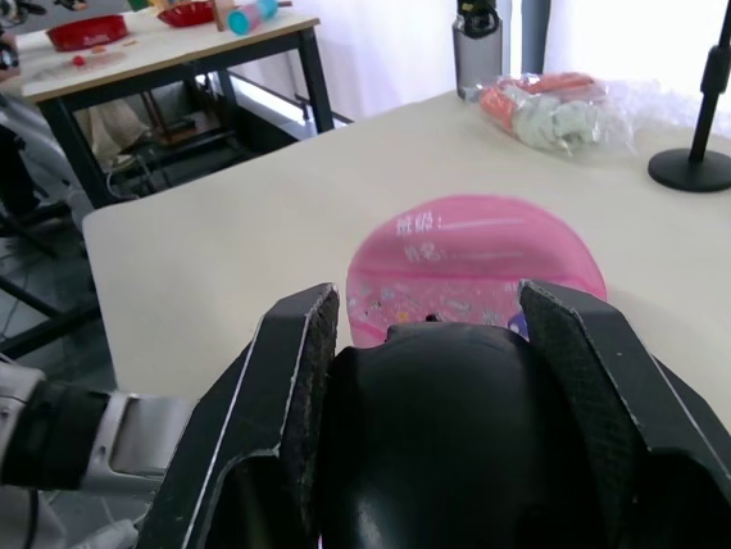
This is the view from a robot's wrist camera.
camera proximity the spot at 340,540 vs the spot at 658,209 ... the spot at 340,540
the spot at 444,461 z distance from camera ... 2.6 inches
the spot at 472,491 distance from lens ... 2.5 inches
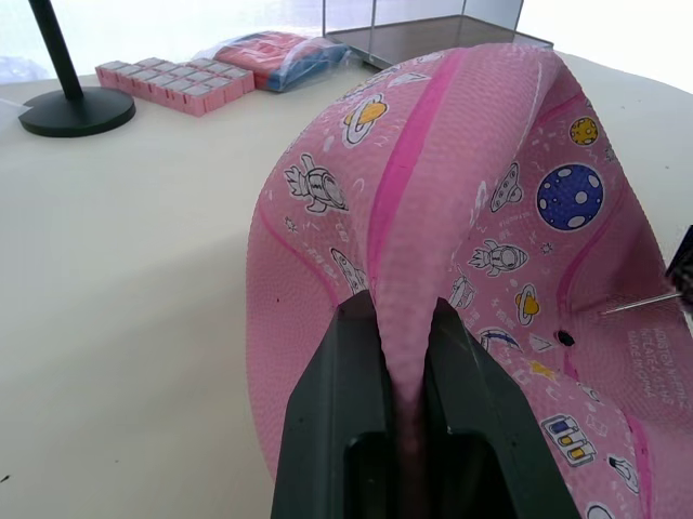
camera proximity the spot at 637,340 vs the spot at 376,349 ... the spot at 376,349
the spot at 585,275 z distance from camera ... 6.3 inches
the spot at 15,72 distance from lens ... 18.2 inches
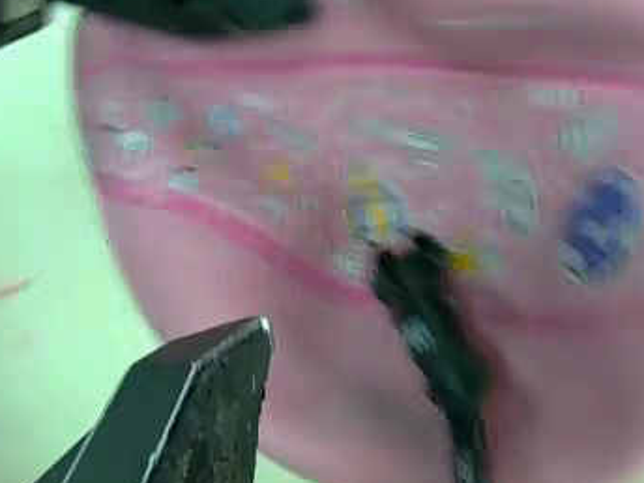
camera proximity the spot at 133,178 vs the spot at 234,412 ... the spot at 234,412
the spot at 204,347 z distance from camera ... 3.3 inches
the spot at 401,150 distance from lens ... 6.9 inches
